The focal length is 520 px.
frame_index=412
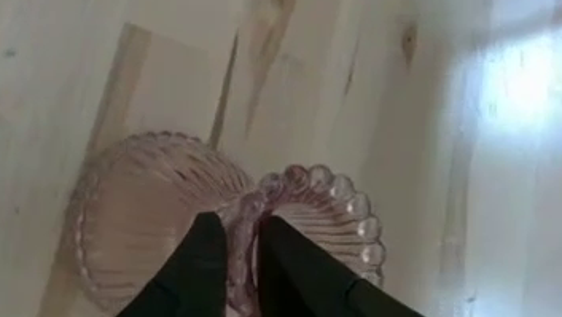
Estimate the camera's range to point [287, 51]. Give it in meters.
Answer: The distance between the lens and point [287, 51] is 0.215 m.
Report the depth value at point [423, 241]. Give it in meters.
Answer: Looking through the camera, point [423, 241] is about 0.241 m away.
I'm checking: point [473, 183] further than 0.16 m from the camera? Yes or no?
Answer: yes
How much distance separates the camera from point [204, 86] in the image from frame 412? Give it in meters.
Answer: Looking through the camera, point [204, 86] in the image from frame 412 is about 0.195 m away.
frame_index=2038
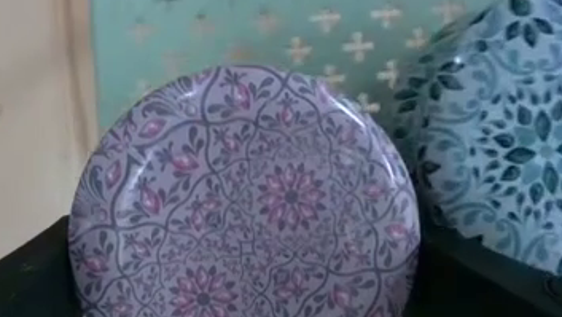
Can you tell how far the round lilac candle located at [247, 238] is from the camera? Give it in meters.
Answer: The distance from the camera to the round lilac candle located at [247, 238] is 0.090 m.
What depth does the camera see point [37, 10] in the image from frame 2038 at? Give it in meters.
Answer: Point [37, 10] in the image from frame 2038 is at a depth of 0.243 m.
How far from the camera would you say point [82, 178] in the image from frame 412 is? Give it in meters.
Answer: The camera depth at point [82, 178] in the image from frame 412 is 0.170 m.
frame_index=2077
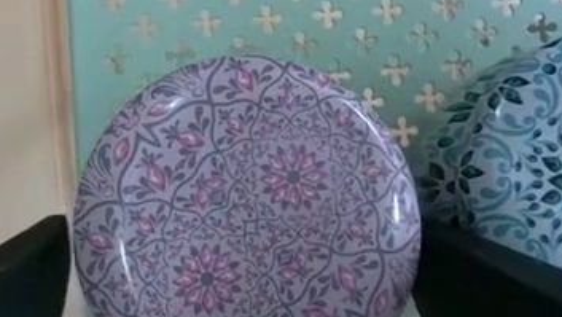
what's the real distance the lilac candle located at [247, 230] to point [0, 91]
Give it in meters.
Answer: Taking depth into account, the lilac candle located at [247, 230] and point [0, 91] are 0.213 m apart.
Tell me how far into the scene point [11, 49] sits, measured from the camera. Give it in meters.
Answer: The range from the camera to point [11, 49] is 0.244 m.
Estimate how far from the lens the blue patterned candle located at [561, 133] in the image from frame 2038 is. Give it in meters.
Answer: The camera sees the blue patterned candle located at [561, 133] in the image from frame 2038 at a depth of 0.097 m.
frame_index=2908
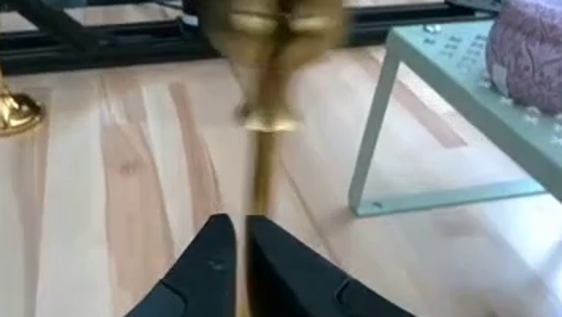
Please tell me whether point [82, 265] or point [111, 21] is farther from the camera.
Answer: Looking at point [82, 265] and point [111, 21], the one further back is point [111, 21].
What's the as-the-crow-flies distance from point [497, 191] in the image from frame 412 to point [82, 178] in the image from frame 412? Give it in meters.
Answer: The 3D distance between point [497, 191] in the image from frame 412 and point [82, 178] in the image from frame 412 comes to 0.197 m.
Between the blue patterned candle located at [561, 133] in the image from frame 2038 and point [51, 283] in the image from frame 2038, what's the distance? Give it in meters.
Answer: The blue patterned candle located at [561, 133] in the image from frame 2038 and point [51, 283] in the image from frame 2038 sit about 0.090 m from each other.
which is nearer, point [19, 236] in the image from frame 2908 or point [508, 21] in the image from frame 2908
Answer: Comparing how far point [19, 236] in the image from frame 2908 and point [508, 21] in the image from frame 2908 are from the camera, the nearer is point [508, 21] in the image from frame 2908.
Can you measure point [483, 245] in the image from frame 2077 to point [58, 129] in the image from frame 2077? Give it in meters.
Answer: The distance of point [483, 245] in the image from frame 2077 from point [58, 129] in the image from frame 2077 is about 0.212 m.
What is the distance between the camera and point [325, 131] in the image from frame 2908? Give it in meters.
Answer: The camera depth at point [325, 131] in the image from frame 2908 is 0.454 m.
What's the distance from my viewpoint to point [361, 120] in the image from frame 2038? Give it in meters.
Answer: The depth of point [361, 120] in the image from frame 2038 is 0.090 m.
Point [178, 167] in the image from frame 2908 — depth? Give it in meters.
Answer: From where the picture was taken, point [178, 167] in the image from frame 2908 is about 0.394 m away.
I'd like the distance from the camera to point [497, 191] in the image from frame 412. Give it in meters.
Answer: Point [497, 191] in the image from frame 412 is at a depth of 0.267 m.
